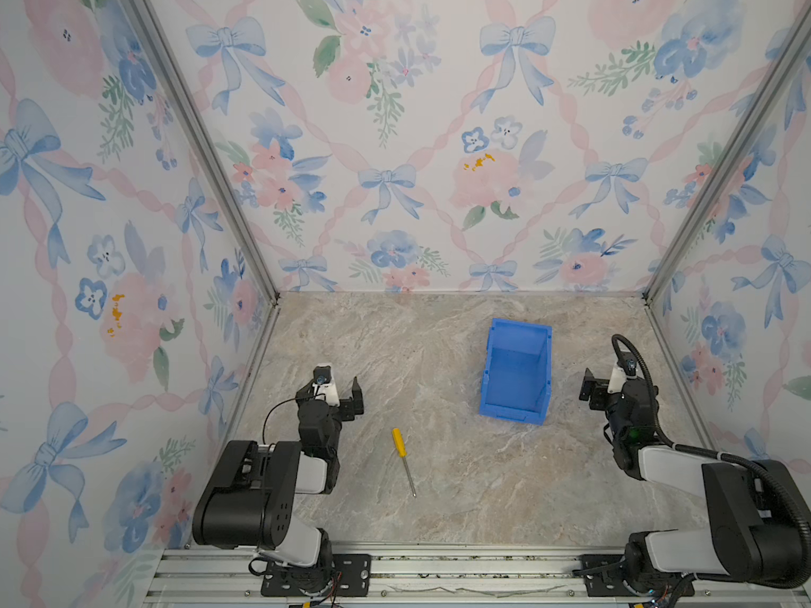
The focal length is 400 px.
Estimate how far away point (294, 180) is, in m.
0.972
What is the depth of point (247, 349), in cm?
113.9
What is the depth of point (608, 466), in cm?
89.3
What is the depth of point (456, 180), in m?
0.977
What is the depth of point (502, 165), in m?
0.949
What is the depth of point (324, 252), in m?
1.145
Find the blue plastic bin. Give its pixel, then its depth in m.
(519, 362), 1.064 m
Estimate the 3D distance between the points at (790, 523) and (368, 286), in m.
1.065
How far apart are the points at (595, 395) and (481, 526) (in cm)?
36.1
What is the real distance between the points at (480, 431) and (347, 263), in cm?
61.9
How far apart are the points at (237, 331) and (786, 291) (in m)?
1.269
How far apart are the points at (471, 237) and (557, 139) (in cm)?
32.2
